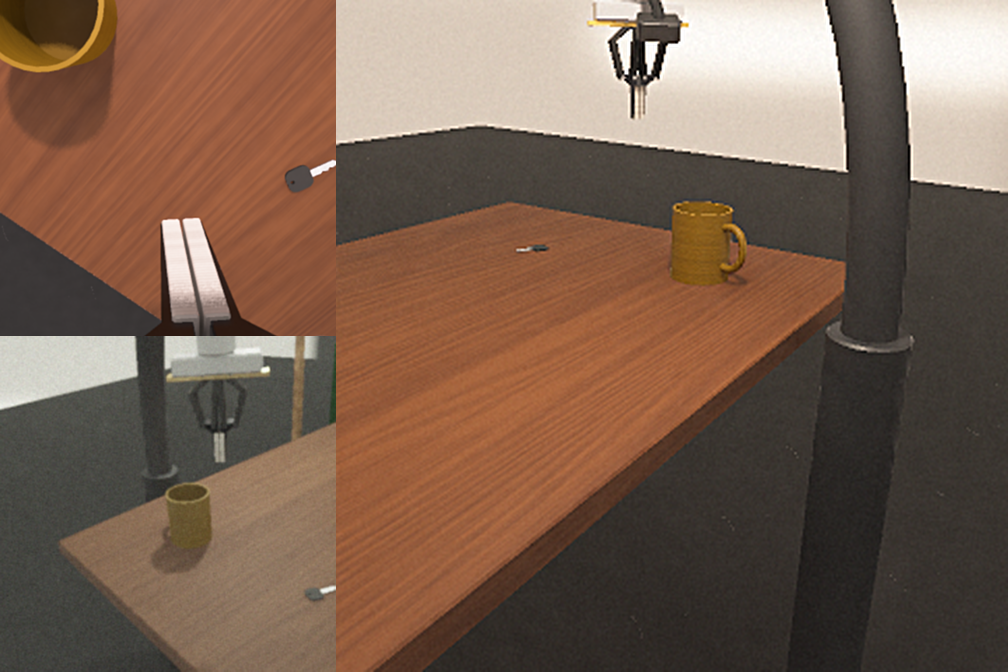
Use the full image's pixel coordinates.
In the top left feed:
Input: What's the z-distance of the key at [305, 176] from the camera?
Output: 12.7 in
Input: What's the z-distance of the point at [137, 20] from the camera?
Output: 10.6 in
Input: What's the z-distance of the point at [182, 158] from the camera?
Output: 12.3 in
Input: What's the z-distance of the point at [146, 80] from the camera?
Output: 11.2 in
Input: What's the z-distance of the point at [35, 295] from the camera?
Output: 43.5 in
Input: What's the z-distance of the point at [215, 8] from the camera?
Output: 10.6 in
